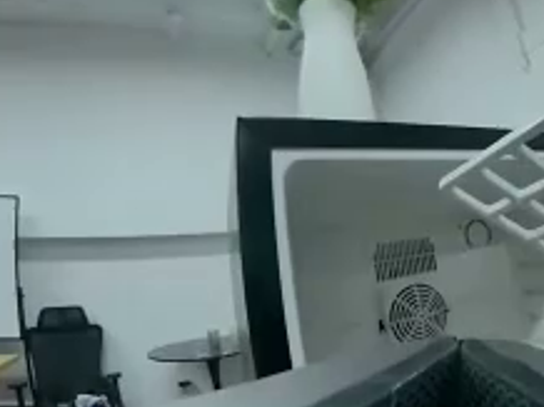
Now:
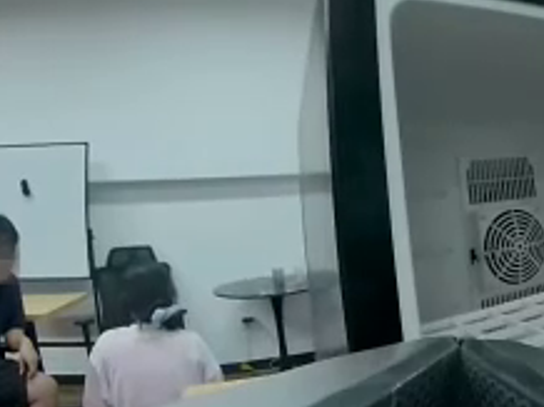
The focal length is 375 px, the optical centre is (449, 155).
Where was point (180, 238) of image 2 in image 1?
[112, 299]
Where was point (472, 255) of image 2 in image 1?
[380, 325]
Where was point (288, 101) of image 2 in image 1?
[222, 157]
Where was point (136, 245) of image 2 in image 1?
[67, 306]
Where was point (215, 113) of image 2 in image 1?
[148, 169]
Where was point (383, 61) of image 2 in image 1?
[278, 213]
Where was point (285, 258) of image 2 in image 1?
[220, 319]
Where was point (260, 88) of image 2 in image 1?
[194, 144]
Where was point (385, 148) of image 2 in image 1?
[280, 275]
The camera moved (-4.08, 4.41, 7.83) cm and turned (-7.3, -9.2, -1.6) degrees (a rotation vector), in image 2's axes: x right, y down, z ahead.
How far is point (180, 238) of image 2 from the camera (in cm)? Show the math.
In image 1: (112, 299)
Lens distortion: too large to triangulate
Depth ≈ 232.9 cm
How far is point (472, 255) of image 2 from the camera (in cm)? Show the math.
In image 1: (380, 325)
Lens distortion: too large to triangulate
Depth ≈ 38.2 cm
